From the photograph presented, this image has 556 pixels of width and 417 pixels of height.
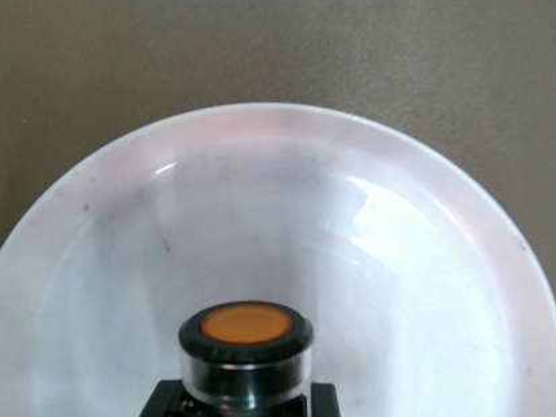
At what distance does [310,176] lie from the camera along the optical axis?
0.155 metres

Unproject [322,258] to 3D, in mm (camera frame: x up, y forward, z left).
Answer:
(-16, 160, -14)

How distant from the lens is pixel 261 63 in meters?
0.161

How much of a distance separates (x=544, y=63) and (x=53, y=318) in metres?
0.171

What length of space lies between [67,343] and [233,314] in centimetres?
5.9

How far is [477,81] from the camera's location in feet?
0.534

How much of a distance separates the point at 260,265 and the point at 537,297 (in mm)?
85

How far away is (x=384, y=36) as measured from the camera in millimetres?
160

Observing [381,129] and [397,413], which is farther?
[397,413]

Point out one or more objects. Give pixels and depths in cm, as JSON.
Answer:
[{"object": "orange switch", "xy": [247, 355], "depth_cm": 11.9}, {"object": "pink plate", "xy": [388, 262], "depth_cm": 16.0}]

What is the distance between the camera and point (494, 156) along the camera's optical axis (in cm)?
16.5

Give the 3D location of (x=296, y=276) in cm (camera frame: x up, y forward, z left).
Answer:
(-2.1, 16.1, -0.6)

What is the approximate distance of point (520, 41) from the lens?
0.530 feet

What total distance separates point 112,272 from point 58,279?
1.6 cm

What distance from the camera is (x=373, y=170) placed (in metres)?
0.153

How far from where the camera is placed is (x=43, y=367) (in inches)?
6.30
